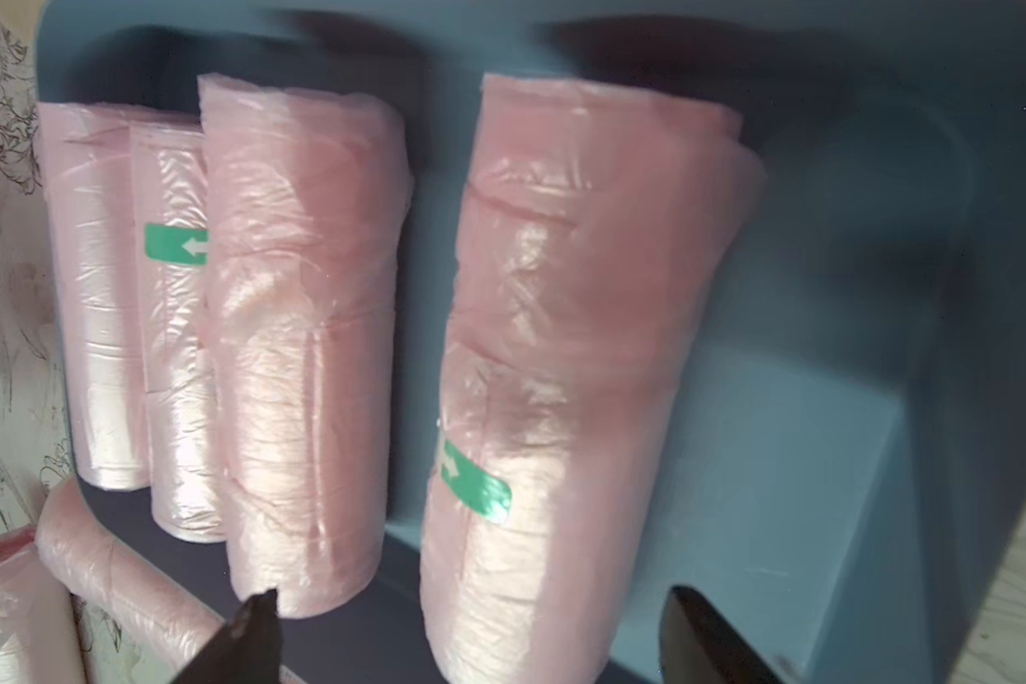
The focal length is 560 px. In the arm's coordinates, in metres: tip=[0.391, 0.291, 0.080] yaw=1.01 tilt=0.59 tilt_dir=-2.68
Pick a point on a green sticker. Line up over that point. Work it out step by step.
Green sticker: pixel (482, 490)
Spot straight below the gripper: (532, 557)
Gap right in the picture: about -0.010 m
Gap up in the picture: about 0.012 m
Picture right, in the arm's axes = (cos(yaw), sin(yaw)) = (cos(1.01), sin(1.01)) = (0.532, 0.847)
Picture up, in the arm's axes = (-sin(yaw), cos(yaw)) = (-0.847, 0.532)
Move = gap right * picture right + gap up * picture up = -0.010 * (0.532, 0.847) + 0.012 * (-0.847, 0.532) = (-0.015, -0.002) m
Target = tip + move = (0.391, 0.291) + (-0.015, -0.002) = (0.376, 0.289) m
Distance to move = sqrt((-0.015)^2 + (-0.002)^2) = 0.015 m
Lined up before moving (within 0.02 m)? 0.015 < 0.02, so yes
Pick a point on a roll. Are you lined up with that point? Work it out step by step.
Roll: pixel (312, 184)
Spot straight below the gripper: (532, 557)
Gap right in the picture: about -0.056 m
Gap up in the picture: about 0.071 m
Picture right, in the arm's axes = (cos(yaw), sin(yaw)) = (cos(1.01), sin(1.01)) = (0.532, 0.847)
Picture up, in the arm's axes = (-sin(yaw), cos(yaw)) = (-0.847, 0.532)
Move = gap right * picture right + gap up * picture up = -0.056 * (0.532, 0.847) + 0.071 * (-0.847, 0.532) = (-0.090, -0.010) m
Target = tip + move = (0.391, 0.291) + (-0.090, -0.010) = (0.301, 0.281) m
Distance to move = sqrt((-0.090)^2 + (-0.010)^2) = 0.091 m
Lined up (within 0.02 m)? 0.091 >= 0.02, so no
